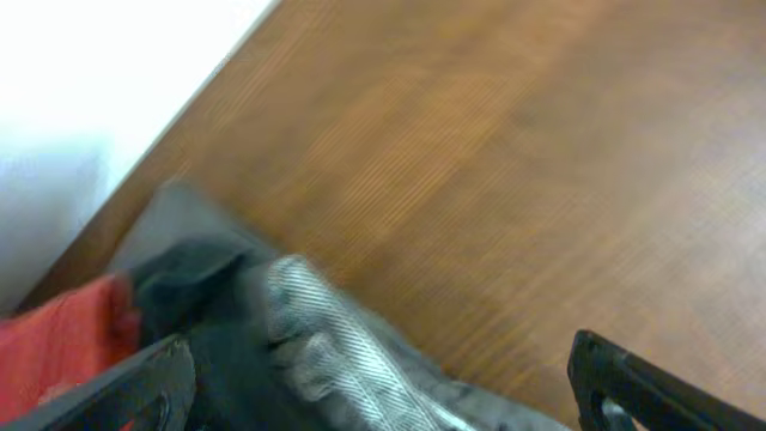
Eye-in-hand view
Q1. Please report the left/right offset of the cloth @ column 73, row 337 from the gripper. A rough figure will do.
A1. 10 centimeters left

